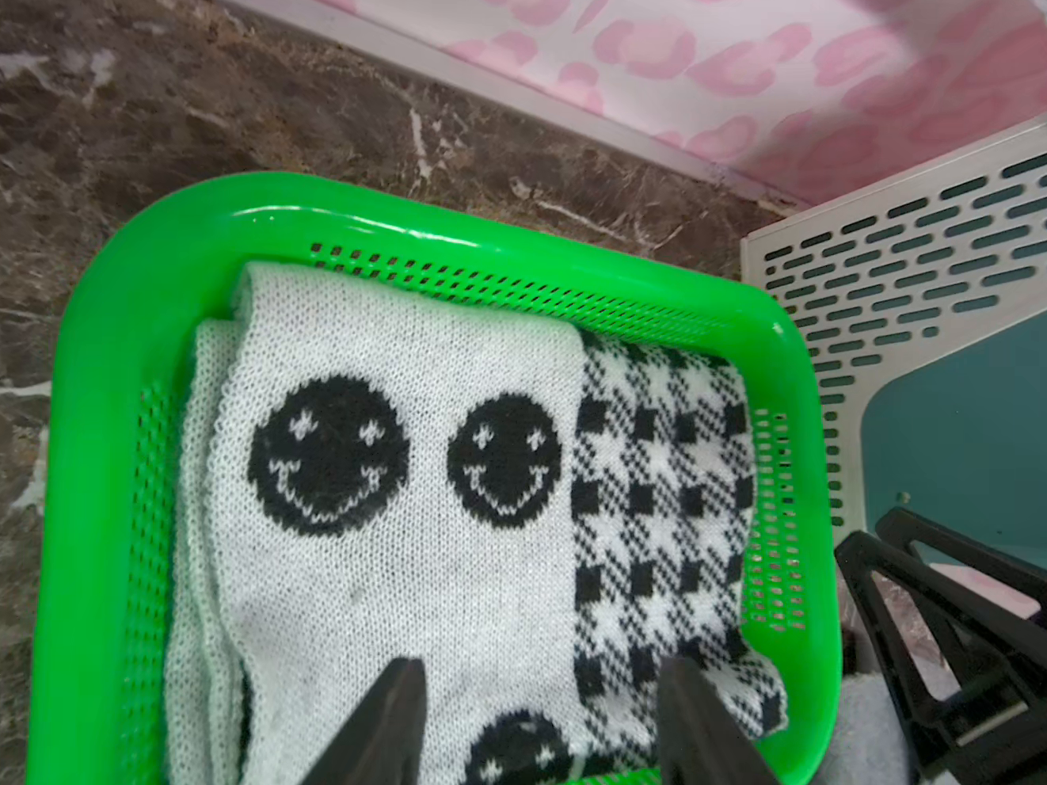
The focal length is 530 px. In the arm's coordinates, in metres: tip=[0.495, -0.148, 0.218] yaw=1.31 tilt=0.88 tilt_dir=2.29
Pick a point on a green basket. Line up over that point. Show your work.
Green basket: at (159, 281)
Where the gripper would land: (346, 594)
Gap right in the image ≈ -0.070 m
Gap up in the image ≈ 0.091 m
Image right, in the arm's axes = (cos(yaw), sin(yaw)) = (cos(1.31), sin(1.31)) = (0.258, 0.966)
Image up, in the arm's axes = (-sin(yaw), cos(yaw)) = (-0.966, 0.258)
Move = gap right × image right + gap up × image up = -0.070 × (0.258, 0.966) + 0.091 × (-0.966, 0.258) = (-0.106, -0.044) m
Target = tip + move = (0.495, -0.148) + (-0.106, -0.044) = (0.389, -0.192) m
Length of the move = √((-0.106)² + (-0.044)²) = 0.115 m
Lined up before the move (within 0.02 m)? 0.115 ≥ 0.02, so no
